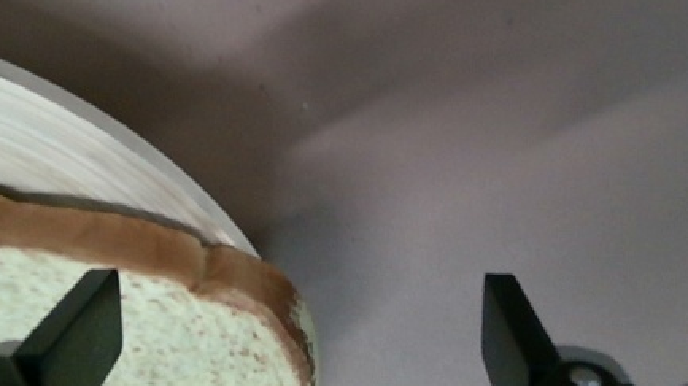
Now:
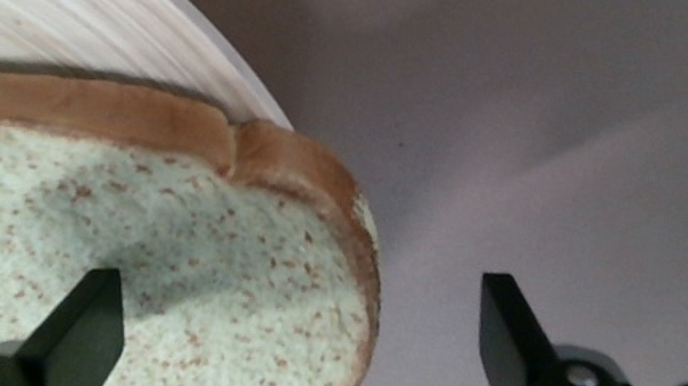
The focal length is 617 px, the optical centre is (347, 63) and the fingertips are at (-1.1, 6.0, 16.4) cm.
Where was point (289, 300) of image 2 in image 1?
[245, 379]
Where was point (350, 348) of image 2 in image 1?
out of view
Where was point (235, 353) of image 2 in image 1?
out of view
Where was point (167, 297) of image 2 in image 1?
[156, 373]
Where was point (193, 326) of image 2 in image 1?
out of view
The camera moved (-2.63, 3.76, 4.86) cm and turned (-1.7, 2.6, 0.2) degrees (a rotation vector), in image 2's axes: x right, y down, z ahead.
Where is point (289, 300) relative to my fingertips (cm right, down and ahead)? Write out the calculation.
In image 1: (245, 379)
Lens distortion: small
Corrected for the turn = (245, 379) rotated by (1.7, -2.6, -0.2) degrees = (219, 359)
Disparity in x = 219 - 289 = -70 px
Pixels from centre = 219 - 347 = -128 px
Depth = (focal length * move right - pixels from centre * move ahead) / disparity = (617 * (-2.63) - (-128) * 4.86) / (-70) = (-1622.71 - (-622.08)) / (-70) = -1000.63 / (-70) = 14.3 cm
Right of the camera = (x - centre x) * depth / focal length = (289 - 347) * 14.3 / 617 = -1.3 cm
Down from the camera = (y - centre y) * depth / focal length = (300 - 63) * 14.3 / 617 = 5.5 cm
Offset = (right, down, depth) - fingertips = (-1.3, 5.5, 14.3) - (-1.1, 6.0, 16.4) = (-0.2, -0.5, -2.1) cm
Between the fingers? yes
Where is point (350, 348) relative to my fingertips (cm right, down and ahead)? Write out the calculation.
In image 1: out of view, so can't triangulate
Depth ~ 14.6 cm
Right of the camera = (x - centre x) * depth / focal length = (350 - 347) * 14.6 / 617 = 0.1 cm
Down from the camera = (y - centre y) * depth / focal length = (348 - 63) * 14.6 / 617 = 6.7 cm
Offset = (right, down, depth) - fingertips = (0.1, 6.7, 14.6) - (-1.1, 6.0, 16.4) = (1.2, 0.7, -1.8) cm
Between the fingers? yes
